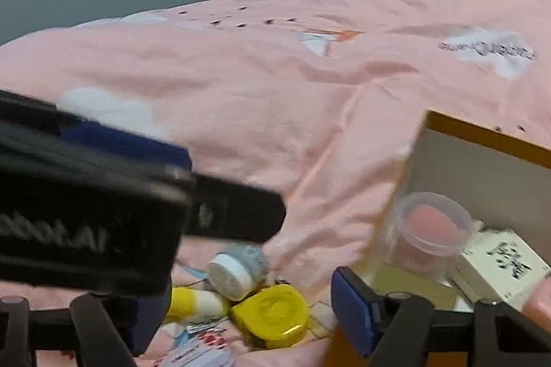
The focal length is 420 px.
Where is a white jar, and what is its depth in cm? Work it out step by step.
Position in the image: (235, 271)
Edge pixels: (222, 250), (253, 290)
Size in pixels = √((253 - 222)² + (290 - 250)²) = 51 px
True size ≈ 3.9 cm
Depth = focal length · true size / size in pixels = 420 · 3.9 / 51 = 32.1 cm
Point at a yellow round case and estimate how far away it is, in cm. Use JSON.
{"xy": [274, 316], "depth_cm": 30.7}
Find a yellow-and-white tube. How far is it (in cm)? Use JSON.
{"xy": [196, 304], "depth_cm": 31.6}
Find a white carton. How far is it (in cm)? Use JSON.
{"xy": [505, 263], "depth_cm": 28.5}
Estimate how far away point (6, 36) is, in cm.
111.8
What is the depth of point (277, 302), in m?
0.32
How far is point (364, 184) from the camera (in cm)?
37.9
